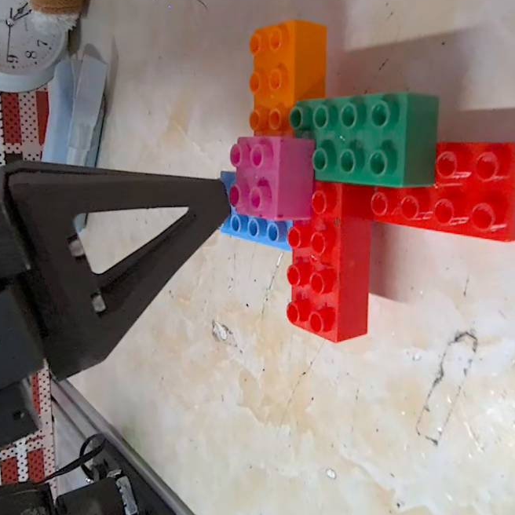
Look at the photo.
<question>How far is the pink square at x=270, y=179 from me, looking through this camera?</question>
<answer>21.6 cm</answer>
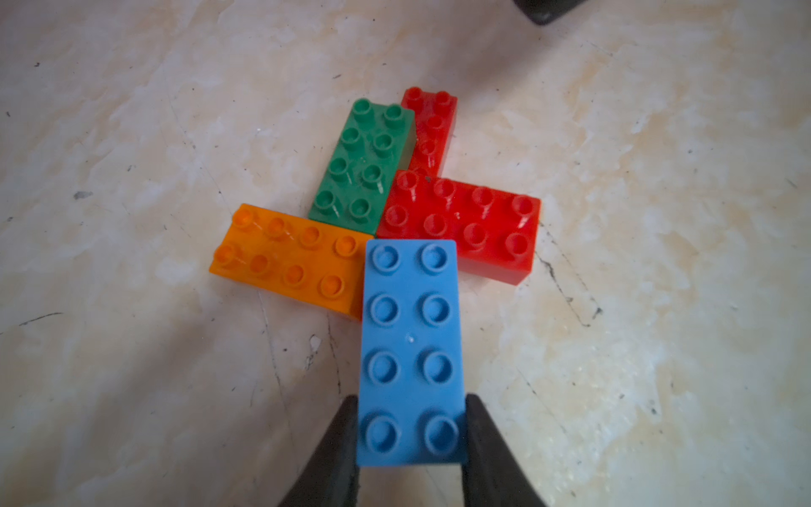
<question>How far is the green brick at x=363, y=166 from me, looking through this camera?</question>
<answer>12.6 cm</answer>
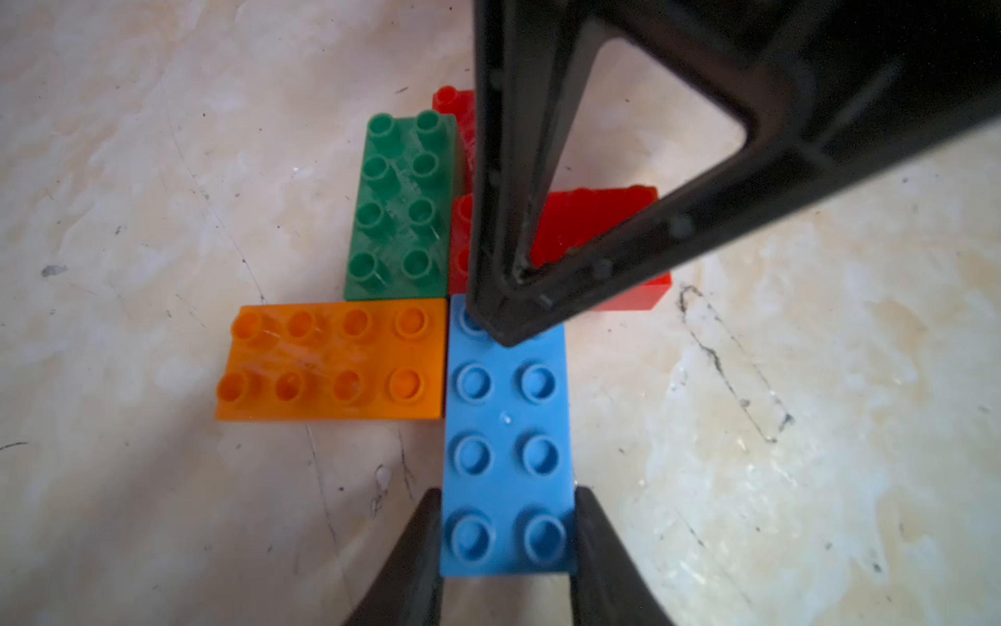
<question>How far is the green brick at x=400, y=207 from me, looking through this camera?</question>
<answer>11.0 cm</answer>
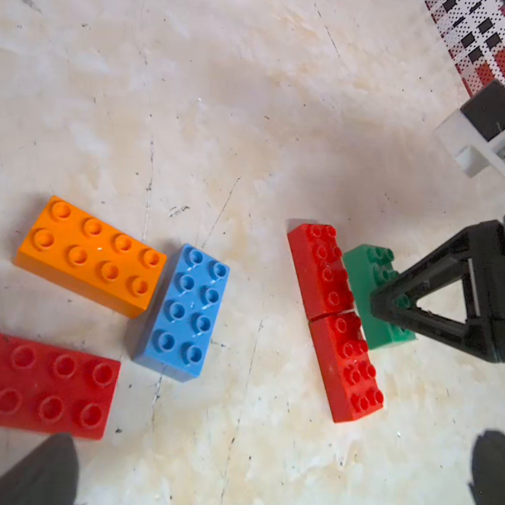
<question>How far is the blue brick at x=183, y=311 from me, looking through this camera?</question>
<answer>21.2 cm</answer>
